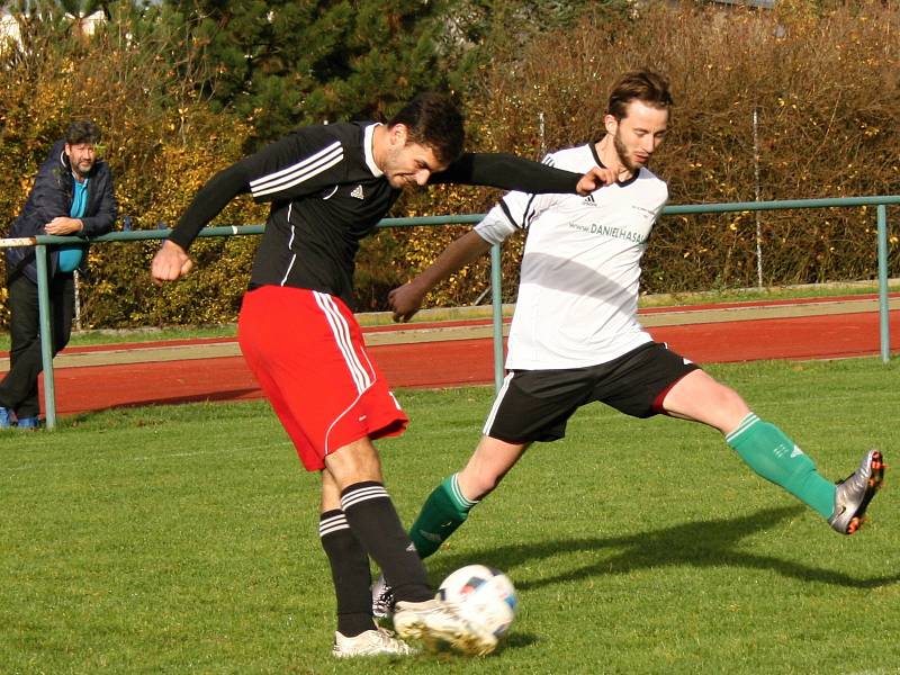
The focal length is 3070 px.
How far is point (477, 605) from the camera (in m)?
9.437
